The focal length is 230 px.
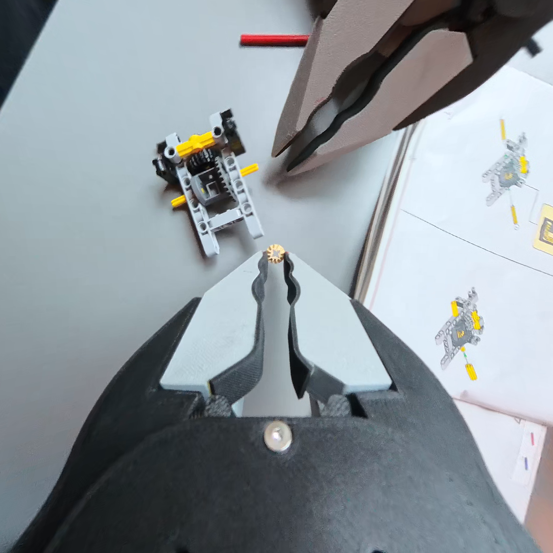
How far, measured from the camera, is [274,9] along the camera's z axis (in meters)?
0.170

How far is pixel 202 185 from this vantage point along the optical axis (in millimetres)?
154

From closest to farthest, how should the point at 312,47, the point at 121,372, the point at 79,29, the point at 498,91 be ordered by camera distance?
the point at 121,372 < the point at 312,47 < the point at 79,29 < the point at 498,91

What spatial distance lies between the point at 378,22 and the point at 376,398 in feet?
0.498

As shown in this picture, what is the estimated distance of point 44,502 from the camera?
15.8 cm

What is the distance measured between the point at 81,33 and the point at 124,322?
19.8 cm

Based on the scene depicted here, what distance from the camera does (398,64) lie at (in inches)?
4.42

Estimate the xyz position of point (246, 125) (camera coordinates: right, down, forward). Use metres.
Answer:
(-0.022, -0.110, 0.169)

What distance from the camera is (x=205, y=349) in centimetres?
7.4

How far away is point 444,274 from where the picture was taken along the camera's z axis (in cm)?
17.7

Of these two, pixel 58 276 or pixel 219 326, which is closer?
pixel 219 326

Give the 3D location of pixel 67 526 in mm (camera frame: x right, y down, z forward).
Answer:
(-35, 42, 38)

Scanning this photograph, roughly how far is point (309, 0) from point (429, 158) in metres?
0.148

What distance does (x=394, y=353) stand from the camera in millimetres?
73

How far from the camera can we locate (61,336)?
157 mm

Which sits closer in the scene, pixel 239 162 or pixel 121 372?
pixel 121 372

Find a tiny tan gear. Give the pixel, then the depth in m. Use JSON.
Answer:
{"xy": [275, 253], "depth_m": 0.141}

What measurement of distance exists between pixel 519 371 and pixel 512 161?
167mm

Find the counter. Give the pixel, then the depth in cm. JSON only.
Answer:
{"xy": [104, 90], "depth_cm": 15.9}
